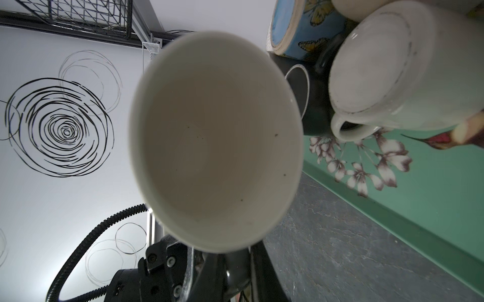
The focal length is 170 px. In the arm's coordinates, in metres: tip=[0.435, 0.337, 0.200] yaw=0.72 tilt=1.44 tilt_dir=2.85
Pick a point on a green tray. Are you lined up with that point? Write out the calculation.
Green tray: at (427, 204)
Where the gripper would land, going straight down: (465, 252)
Offset right in the picture ≈ -0.005 m
Offset up in the picture ≈ 0.035 m
Picture right, in the arm's axes = (cos(yaw), sin(yaw)) = (cos(0.72), sin(0.72)) = (0.752, 0.659)
Picture up, in the arm's axes = (-sin(yaw), cos(yaw)) = (-0.659, 0.752)
Move = offset right · picture right + offset up · picture up = -0.005 · (0.752, 0.659) + 0.035 · (-0.659, 0.752) = (-0.027, 0.023) m
Target = tip + move = (0.435, 0.337) + (-0.027, 0.023) = (0.408, 0.360) m
Length of the move = √((-0.027)² + 0.023²) = 0.035 m
Lined up (within 0.02 m)? 0.035 ≥ 0.02, so no
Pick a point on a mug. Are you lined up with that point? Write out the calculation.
Mug: at (407, 72)
Where the gripper would land, going straight down: (465, 252)
Offset right in the picture ≈ 0.064 m (measured in the arm's xy plane; from this camera angle, the point appears left of the landing spot)
Offset up in the picture ≈ 0.090 m
Picture right, in the arm's axes = (cos(yaw), sin(yaw)) = (cos(0.72), sin(0.72)) = (0.752, 0.659)
Picture up, in the arm's axes = (-sin(yaw), cos(yaw)) = (-0.659, 0.752)
Move = offset right · picture right + offset up · picture up = 0.064 · (0.752, 0.659) + 0.090 · (-0.659, 0.752) = (-0.011, 0.110) m
Target = tip + move = (0.435, 0.337) + (-0.011, 0.110) = (0.424, 0.447) m
Length of the move = √((-0.011)² + 0.110²) = 0.111 m
Lined up (within 0.02 m)? 0.111 ≥ 0.02, so no
